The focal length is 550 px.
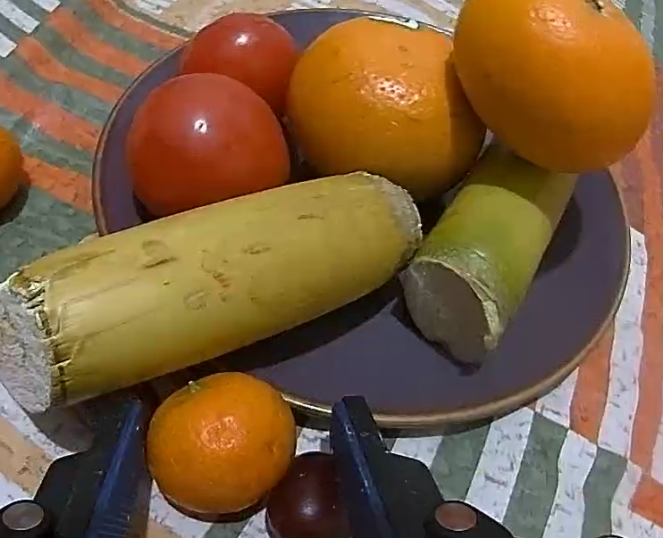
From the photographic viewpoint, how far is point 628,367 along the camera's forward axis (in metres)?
0.17

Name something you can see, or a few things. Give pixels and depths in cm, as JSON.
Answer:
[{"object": "small dark red fruit", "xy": [307, 501], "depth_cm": 11.0}, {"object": "dark purple plate", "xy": [588, 303], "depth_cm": 16.3}]

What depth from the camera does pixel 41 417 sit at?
4.96 inches

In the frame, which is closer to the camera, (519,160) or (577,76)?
(577,76)

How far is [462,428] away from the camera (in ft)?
0.48

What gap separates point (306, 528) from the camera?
0.358ft

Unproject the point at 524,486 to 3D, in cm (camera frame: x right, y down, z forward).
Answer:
(5.4, 5.8, 13.5)

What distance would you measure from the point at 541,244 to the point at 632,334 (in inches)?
2.30

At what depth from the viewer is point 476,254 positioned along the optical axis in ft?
0.47

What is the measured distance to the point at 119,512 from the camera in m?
0.08

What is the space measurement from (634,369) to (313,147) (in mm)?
130

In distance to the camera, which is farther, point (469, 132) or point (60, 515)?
point (469, 132)

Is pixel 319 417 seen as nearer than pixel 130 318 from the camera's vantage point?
No

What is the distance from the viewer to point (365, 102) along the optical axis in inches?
6.09

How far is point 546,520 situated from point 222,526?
8.5 cm

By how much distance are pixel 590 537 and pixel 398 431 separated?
0.214ft

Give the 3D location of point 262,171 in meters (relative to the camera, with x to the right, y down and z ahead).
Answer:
(-0.019, -0.028, 0.154)

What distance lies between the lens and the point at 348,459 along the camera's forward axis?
0.326 feet
